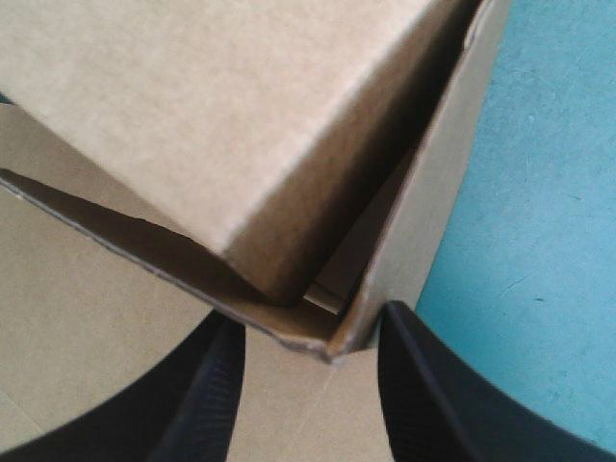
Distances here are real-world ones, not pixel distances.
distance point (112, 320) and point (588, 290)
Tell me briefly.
Around 27.9 centimeters.

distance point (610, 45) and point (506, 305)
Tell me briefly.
Around 14.6 centimeters.

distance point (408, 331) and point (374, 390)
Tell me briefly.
Around 17.7 centimeters.

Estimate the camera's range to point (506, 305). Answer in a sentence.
It's roughly 24.8 centimeters from the lens.

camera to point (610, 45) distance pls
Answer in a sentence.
It's about 24.9 centimeters away.

